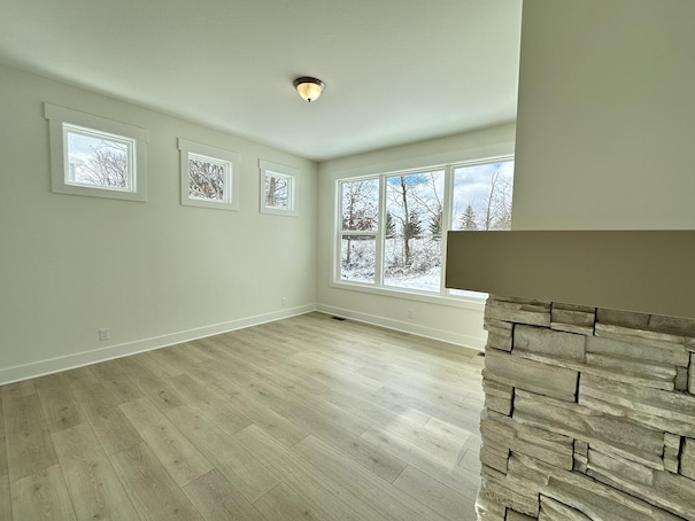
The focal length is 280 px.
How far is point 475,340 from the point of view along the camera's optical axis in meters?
3.37

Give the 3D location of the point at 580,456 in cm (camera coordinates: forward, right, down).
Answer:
(75, 64, 53)

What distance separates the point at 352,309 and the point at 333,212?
5.54 ft

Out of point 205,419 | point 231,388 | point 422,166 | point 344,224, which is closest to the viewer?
point 205,419

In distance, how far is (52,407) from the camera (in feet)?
6.84

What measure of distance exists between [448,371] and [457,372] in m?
0.09

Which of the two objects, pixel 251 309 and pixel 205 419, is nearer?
pixel 205 419

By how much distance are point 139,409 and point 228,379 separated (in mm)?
651

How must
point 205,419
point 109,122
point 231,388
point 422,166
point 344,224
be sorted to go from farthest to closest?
point 344,224
point 422,166
point 109,122
point 231,388
point 205,419

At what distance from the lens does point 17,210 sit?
7.96ft

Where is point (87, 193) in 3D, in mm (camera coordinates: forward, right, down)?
(2729, -2516, -652)

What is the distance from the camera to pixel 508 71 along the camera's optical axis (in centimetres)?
218

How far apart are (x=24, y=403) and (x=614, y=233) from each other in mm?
3579

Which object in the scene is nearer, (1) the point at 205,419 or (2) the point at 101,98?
(1) the point at 205,419

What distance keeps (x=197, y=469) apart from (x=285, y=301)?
315 centimetres

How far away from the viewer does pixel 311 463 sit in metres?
1.60

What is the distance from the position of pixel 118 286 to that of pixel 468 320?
13.0 ft

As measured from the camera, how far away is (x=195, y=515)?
51.0 inches

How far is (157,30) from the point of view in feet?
6.11

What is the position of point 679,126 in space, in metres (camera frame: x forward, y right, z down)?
(0.68, 0.83, -0.33)

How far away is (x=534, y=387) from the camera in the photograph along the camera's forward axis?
0.81 metres

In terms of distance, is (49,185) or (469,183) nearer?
(49,185)

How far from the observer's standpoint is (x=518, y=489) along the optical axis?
33.4 inches
